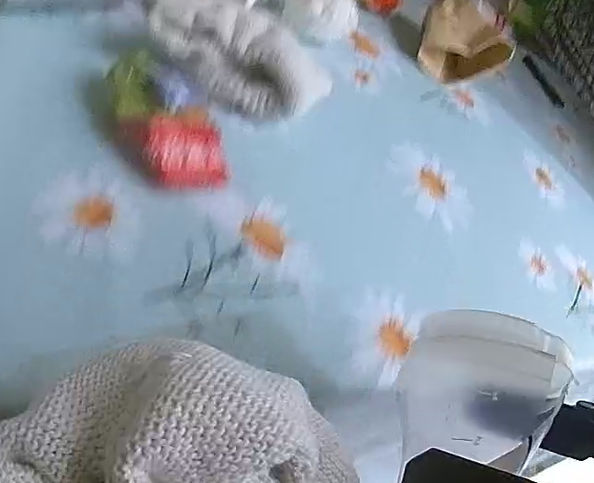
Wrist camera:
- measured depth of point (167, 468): 86 millimeters.
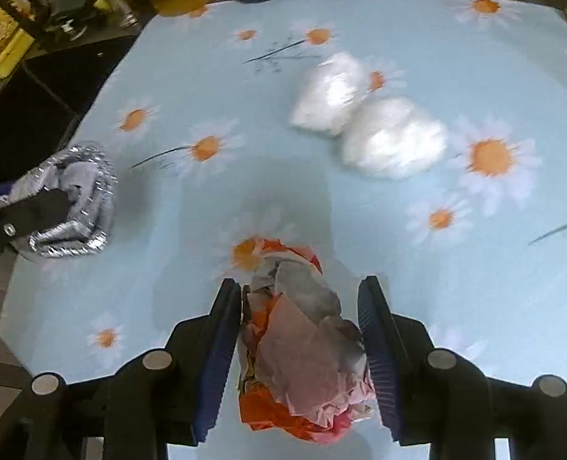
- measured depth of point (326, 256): 220 millimeters.
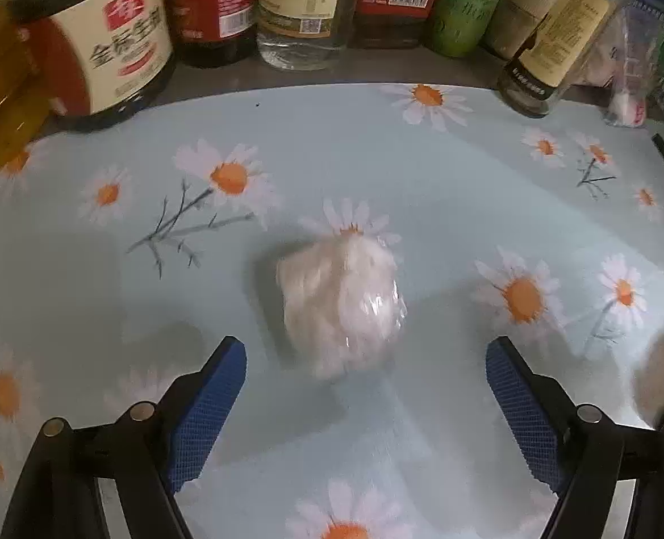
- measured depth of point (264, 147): 190 millimeters.
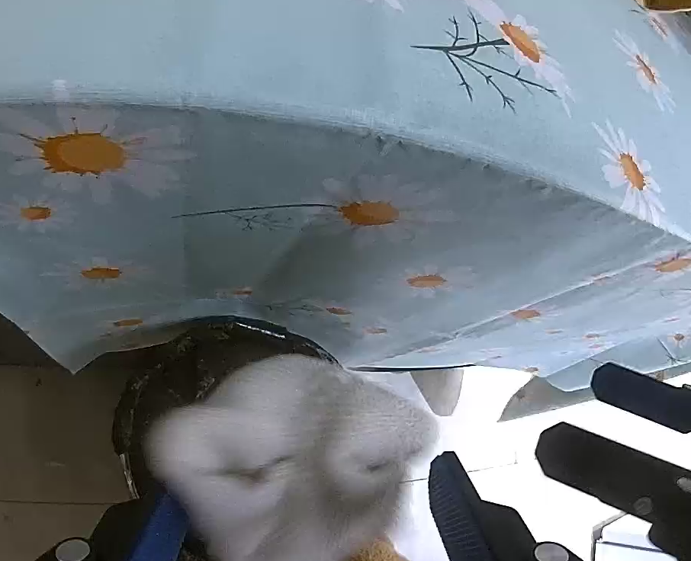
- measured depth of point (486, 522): 82 millimeters.
